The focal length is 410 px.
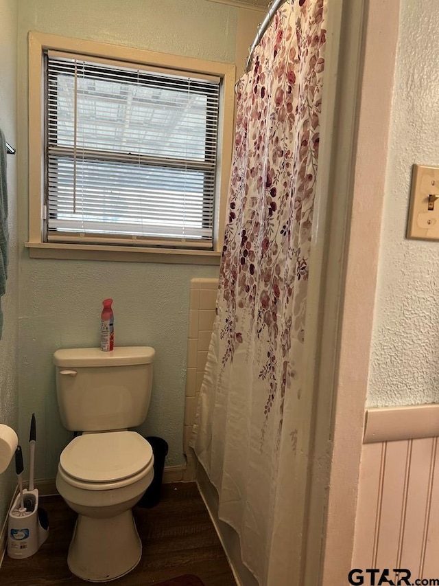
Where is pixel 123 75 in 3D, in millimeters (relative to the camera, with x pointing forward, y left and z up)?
(1982, 468, 1063)

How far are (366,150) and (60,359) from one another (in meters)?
1.58

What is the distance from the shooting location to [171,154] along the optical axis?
2.09 metres

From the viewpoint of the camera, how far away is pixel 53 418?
79.6 inches

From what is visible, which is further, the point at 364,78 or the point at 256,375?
the point at 256,375

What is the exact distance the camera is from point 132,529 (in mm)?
1683

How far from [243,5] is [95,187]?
3.80 ft

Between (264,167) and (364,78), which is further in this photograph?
(264,167)

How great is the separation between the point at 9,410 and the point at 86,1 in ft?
6.12

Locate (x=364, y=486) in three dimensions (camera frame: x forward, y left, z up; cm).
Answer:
(83, -30, -40)

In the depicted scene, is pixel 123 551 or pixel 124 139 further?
pixel 124 139

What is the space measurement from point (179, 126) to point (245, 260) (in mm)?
912

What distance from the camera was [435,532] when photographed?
882 mm

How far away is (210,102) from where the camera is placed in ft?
6.92

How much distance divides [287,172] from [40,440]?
174 centimetres

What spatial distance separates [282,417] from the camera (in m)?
1.16

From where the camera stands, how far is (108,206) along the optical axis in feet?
6.70

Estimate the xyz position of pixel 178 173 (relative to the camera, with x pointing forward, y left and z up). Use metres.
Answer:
(2.12, 0.22, 0.62)

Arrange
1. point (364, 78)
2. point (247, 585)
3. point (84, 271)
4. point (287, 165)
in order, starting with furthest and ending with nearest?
point (84, 271) > point (247, 585) > point (287, 165) > point (364, 78)

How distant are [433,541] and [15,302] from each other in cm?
179

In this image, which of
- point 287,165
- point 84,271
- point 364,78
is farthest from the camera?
point 84,271

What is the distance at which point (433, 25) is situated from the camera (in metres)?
0.76

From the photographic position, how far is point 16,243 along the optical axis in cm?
185
